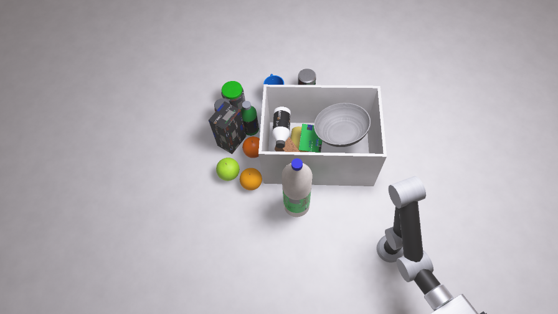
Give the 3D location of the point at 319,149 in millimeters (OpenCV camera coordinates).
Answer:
(134, -26, 1311)

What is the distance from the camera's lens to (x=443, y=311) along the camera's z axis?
927 millimetres

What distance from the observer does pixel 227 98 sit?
57.15 inches

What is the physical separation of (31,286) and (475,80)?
1733 millimetres

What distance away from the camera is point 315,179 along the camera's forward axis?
1.323 meters

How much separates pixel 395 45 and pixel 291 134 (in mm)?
636

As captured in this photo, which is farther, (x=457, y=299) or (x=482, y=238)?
(x=482, y=238)

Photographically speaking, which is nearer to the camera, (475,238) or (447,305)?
(447,305)

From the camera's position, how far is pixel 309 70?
144.7 centimetres

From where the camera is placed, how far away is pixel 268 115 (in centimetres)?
141.8

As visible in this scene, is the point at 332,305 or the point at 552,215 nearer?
the point at 332,305

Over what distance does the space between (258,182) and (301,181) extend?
0.263 metres

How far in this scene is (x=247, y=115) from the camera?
4.469 feet

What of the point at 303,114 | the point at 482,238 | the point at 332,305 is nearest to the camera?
the point at 332,305

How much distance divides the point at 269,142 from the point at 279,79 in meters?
0.237

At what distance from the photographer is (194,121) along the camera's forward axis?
1.508 metres

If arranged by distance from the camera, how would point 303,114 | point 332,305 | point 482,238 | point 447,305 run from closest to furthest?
point 447,305 → point 332,305 → point 482,238 → point 303,114

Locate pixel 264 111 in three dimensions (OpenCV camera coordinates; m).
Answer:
(-0.047, -0.146, 1.252)

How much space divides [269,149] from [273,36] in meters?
0.558

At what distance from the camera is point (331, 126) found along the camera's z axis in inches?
51.59

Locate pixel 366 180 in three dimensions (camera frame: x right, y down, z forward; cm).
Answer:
(29.2, 7.8, 131.4)

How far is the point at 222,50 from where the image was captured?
5.474ft

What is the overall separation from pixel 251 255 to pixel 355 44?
0.975 meters
